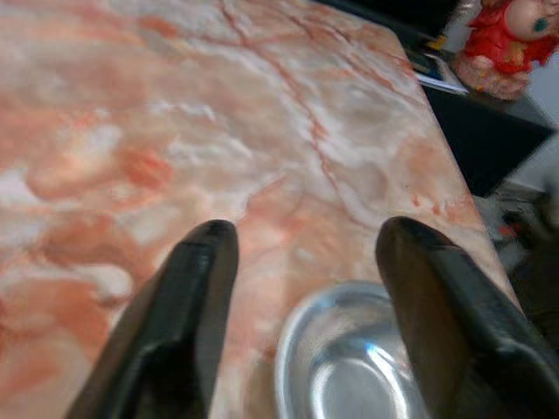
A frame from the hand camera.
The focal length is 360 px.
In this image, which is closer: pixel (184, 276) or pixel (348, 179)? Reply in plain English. Pixel (184, 276) is closer to the camera.
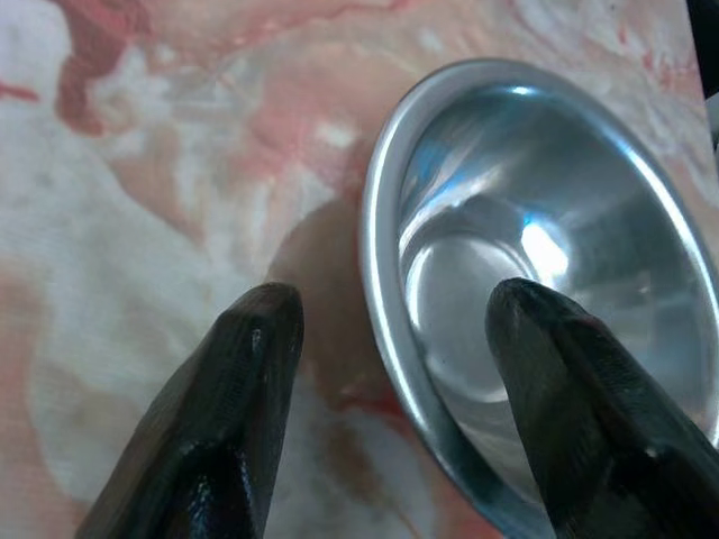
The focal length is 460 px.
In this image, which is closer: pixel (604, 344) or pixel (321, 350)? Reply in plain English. Pixel (604, 344) is closer to the camera.
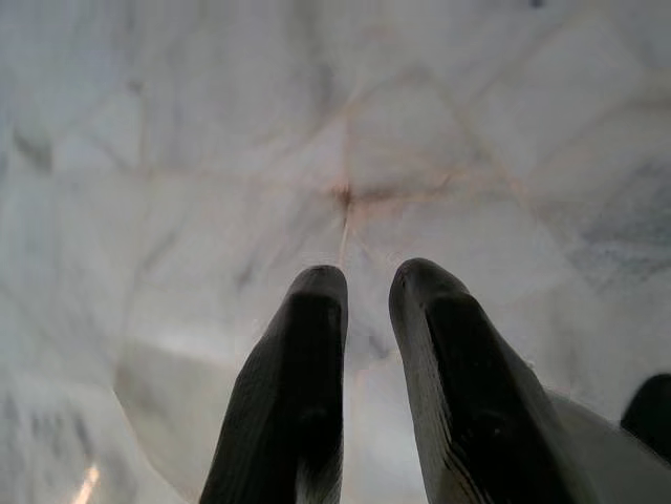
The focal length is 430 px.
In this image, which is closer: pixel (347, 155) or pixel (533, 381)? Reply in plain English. Pixel (533, 381) is closer to the camera.
